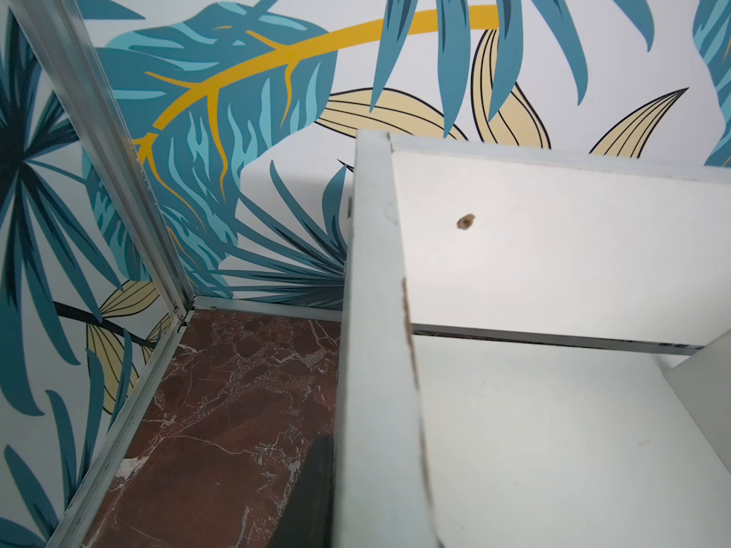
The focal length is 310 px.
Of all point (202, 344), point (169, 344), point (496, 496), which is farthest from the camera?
point (169, 344)

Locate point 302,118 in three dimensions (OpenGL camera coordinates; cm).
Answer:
(-6.8, 15.5, -32.2)

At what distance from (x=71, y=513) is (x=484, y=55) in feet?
2.054

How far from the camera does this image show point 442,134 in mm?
335

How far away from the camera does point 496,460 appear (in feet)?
0.483

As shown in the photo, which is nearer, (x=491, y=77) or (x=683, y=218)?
(x=683, y=218)

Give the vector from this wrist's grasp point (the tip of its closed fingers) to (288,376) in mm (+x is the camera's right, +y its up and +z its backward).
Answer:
(-102, -82, -326)

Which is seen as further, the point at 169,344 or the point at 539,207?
the point at 169,344

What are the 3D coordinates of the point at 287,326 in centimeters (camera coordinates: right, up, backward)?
(-12.3, -7.6, -47.4)

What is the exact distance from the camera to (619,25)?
0.274m

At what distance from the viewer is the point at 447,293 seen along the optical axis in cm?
14.1

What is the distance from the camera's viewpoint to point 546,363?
0.185 m

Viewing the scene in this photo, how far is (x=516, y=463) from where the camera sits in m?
0.147

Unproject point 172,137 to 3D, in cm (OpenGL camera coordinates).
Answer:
(-21.9, 14.5, -33.7)

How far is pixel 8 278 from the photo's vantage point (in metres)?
0.253

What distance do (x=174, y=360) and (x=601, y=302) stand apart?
0.472m

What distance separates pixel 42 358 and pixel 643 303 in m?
0.476

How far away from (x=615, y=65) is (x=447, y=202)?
1.027 feet

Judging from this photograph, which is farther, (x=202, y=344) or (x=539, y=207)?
(x=202, y=344)

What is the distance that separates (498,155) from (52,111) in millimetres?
399

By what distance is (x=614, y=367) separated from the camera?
0.622 feet

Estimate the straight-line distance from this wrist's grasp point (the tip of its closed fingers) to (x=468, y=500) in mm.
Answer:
75

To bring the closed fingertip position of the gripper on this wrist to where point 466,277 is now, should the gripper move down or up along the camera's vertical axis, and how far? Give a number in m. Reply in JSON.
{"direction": "up", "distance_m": 0.048}

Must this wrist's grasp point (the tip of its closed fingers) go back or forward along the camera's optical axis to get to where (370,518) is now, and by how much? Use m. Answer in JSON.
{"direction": "back", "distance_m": 0.057}

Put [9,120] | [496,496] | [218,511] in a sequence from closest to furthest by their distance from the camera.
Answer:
[496,496], [9,120], [218,511]

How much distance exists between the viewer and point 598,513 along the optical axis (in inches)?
5.45

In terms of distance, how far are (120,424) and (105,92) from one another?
0.380 meters
